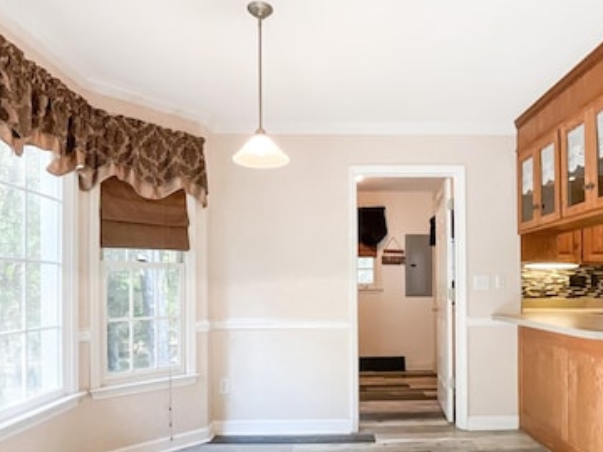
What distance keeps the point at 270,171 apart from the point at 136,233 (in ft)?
3.77

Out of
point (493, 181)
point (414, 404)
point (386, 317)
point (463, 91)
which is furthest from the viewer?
point (386, 317)

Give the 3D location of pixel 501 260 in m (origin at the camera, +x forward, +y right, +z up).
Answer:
(3.89, 1.60, -0.28)

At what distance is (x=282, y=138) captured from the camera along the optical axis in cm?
408

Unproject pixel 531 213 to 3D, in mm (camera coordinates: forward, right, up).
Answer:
(3634, 1703, 86)

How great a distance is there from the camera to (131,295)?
344 cm

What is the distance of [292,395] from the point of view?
3.85 metres

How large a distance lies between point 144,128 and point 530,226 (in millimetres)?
2784

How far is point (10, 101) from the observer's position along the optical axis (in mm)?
2295

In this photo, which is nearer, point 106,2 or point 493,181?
point 106,2

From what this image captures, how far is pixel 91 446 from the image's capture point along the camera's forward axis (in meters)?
3.07

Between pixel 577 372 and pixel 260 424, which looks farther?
pixel 260 424

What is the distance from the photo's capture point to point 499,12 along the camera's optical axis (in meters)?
2.40

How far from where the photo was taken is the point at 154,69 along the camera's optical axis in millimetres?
3187

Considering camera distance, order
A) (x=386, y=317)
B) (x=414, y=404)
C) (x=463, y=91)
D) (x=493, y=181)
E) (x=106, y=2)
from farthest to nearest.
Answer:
(x=386, y=317) → (x=414, y=404) → (x=493, y=181) → (x=463, y=91) → (x=106, y=2)

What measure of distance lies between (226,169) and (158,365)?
156 centimetres

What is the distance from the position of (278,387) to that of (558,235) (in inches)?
105

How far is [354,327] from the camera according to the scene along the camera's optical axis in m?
3.87

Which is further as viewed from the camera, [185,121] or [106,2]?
[185,121]

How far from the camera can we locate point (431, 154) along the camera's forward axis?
4.00 meters

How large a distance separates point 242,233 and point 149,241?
777 millimetres

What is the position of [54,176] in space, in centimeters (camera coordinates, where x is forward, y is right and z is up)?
(304, -138, 26)

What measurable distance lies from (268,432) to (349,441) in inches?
25.5
